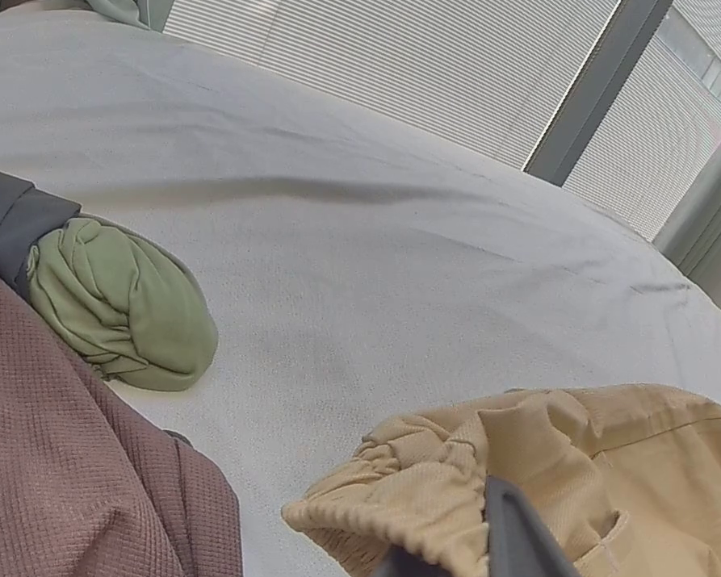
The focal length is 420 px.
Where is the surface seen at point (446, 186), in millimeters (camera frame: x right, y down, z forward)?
(159, -195, 766)

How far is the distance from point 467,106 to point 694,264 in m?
1.36

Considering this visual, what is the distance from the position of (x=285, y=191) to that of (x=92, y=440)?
0.36 m

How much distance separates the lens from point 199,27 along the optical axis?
39.10 inches

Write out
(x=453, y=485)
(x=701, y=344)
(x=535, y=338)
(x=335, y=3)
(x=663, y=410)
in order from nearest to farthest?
(x=453, y=485) < (x=663, y=410) < (x=535, y=338) < (x=701, y=344) < (x=335, y=3)

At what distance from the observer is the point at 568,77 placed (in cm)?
123.1

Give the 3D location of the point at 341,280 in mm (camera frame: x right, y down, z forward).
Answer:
(-18, -8, 394)

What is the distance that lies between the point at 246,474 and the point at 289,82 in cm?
96.5

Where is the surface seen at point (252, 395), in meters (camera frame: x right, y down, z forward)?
(-0.070, 0.067, 0.266)

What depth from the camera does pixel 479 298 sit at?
0.46 metres

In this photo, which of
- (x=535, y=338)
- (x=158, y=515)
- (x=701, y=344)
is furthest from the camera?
(x=701, y=344)

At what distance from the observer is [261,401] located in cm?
26.5

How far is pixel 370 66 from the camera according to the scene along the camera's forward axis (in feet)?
3.74

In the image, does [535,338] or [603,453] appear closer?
[603,453]

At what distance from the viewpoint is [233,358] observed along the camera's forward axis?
28.3 centimetres

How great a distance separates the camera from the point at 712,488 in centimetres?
18.4

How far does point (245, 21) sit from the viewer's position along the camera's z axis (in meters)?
1.01

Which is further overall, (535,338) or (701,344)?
(701,344)

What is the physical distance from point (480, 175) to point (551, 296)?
1.709 feet

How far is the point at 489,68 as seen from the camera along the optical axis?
118.9cm

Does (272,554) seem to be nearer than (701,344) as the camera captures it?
Yes

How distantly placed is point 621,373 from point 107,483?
1.648 feet

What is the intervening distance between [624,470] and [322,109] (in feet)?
2.88
